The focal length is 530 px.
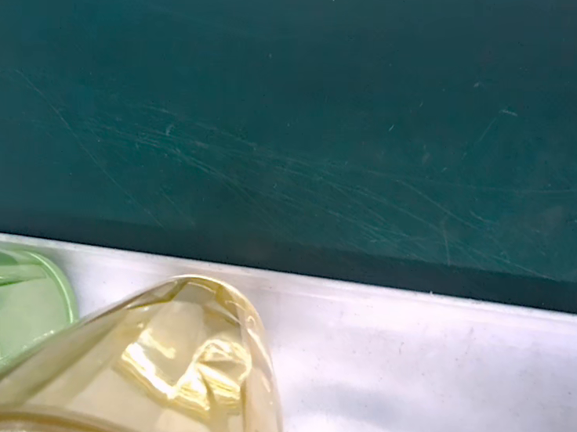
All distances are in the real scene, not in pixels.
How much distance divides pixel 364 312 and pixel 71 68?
0.171 metres

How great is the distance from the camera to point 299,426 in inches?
9.17

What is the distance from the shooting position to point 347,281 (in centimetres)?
23.5

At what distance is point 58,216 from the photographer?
25.1 centimetres

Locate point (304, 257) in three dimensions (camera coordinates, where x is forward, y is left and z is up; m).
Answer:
(0.238, -0.007, -0.018)

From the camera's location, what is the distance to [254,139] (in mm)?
242

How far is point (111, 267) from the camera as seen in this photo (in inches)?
9.66

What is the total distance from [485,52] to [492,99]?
0.018 meters

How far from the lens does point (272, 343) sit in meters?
0.235

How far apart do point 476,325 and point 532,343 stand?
0.95 inches

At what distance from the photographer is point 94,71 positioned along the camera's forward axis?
25.1 cm

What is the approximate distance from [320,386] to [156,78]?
150mm

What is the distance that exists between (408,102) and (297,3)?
0.205ft

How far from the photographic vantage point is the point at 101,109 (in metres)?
0.250

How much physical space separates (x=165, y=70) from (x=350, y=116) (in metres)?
0.086

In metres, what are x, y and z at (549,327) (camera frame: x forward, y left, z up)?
(0.222, -0.110, -0.045)

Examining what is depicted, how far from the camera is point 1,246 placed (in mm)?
248

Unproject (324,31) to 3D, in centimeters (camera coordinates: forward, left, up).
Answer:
(24.0, -1.5, 7.3)
